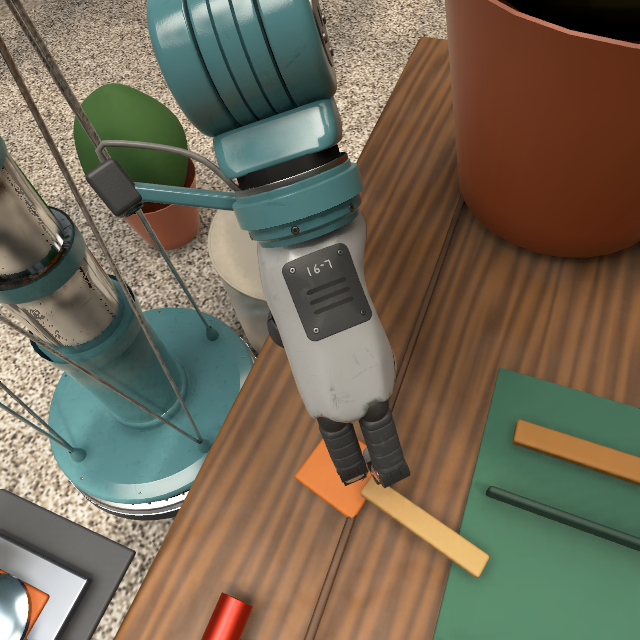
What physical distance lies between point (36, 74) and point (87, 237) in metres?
1.08

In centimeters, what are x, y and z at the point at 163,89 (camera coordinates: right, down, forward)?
(-64.6, -95.1, 212.3)

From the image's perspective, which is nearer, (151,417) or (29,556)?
(29,556)

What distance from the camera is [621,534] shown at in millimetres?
317

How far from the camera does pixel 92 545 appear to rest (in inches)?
13.95

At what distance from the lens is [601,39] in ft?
0.84

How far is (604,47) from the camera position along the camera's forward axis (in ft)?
0.85

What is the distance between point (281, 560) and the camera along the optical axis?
1.136ft

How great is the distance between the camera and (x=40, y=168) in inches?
75.68

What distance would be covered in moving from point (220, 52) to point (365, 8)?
8.192 ft

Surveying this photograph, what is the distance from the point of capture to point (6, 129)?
81.34 inches

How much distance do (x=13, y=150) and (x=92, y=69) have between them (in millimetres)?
540

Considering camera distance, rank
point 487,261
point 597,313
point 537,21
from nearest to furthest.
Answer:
point 537,21
point 597,313
point 487,261

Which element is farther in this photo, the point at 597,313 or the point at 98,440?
the point at 98,440

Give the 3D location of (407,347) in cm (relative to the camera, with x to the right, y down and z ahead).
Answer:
(7.1, 2.2, 41.8)

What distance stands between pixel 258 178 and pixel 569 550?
0.30 meters

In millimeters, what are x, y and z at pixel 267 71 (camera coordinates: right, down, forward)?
(-22, -102, 211)

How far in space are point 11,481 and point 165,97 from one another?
5.060 feet

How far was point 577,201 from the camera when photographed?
0.37 metres

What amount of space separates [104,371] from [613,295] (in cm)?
73.0

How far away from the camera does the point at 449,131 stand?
0.56 metres

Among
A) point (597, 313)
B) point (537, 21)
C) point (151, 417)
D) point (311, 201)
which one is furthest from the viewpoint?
point (151, 417)
